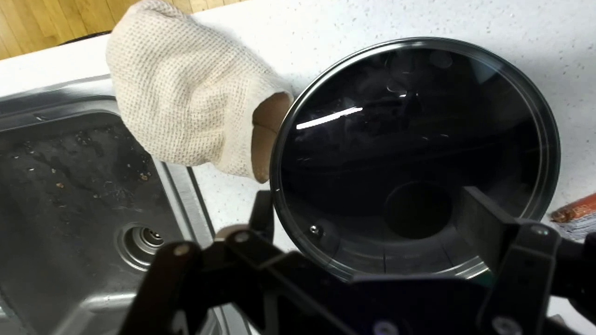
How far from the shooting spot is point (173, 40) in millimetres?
322

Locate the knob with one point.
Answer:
(419,210)

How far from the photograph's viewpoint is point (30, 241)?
2.091 ft

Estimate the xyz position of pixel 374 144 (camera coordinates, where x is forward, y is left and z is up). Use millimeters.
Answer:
(377, -81, 21)

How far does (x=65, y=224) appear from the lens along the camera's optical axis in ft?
2.185

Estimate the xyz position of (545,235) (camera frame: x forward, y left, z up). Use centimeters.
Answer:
(10.9, -7.8, -2.3)

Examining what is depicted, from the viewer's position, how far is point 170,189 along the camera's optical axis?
1.482 ft

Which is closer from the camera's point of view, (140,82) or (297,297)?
(297,297)

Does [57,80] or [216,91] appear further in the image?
[57,80]

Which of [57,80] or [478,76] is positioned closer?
[478,76]

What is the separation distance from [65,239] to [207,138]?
20.34 inches

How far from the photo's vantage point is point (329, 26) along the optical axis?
0.352 metres

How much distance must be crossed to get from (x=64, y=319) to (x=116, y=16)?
3.475 ft

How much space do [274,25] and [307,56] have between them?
4.7cm

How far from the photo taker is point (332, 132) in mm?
367

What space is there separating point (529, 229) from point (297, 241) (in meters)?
0.299

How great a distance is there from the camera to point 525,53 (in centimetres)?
34.3

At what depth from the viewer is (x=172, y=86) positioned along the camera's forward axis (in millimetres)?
335
